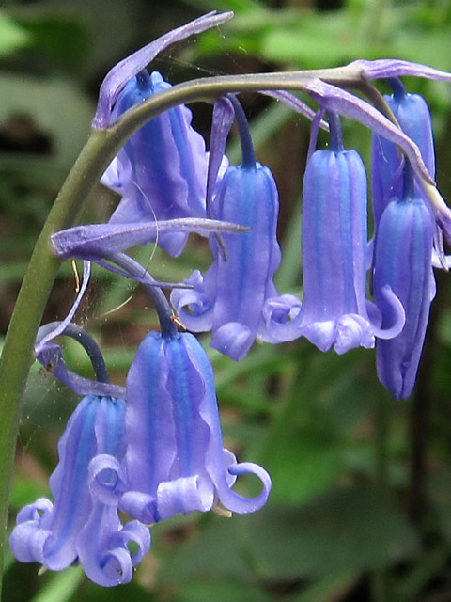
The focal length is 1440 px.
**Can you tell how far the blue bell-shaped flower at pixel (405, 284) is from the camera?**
Around 11.4 centimetres.

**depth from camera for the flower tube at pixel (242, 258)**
Around 11.7 centimetres.

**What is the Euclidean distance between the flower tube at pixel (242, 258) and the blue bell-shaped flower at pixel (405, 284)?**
Around 1.3 centimetres.

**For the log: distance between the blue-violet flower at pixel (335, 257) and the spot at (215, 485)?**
Around 2.0 centimetres.

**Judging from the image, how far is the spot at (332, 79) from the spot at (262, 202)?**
Around 1.2 centimetres.

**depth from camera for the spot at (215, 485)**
Around 11.1 centimetres.

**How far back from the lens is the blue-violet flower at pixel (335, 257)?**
Around 11.4 centimetres.

